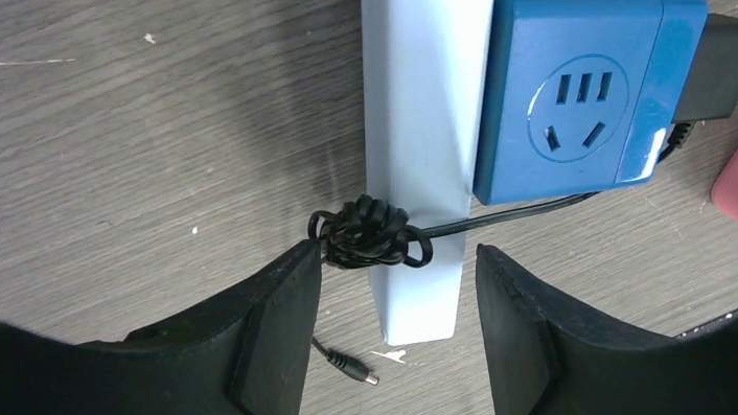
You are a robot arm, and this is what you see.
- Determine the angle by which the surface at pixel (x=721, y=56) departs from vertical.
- 83 degrees
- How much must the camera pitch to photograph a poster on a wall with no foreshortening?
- 56 degrees
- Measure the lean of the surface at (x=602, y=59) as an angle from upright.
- 85 degrees
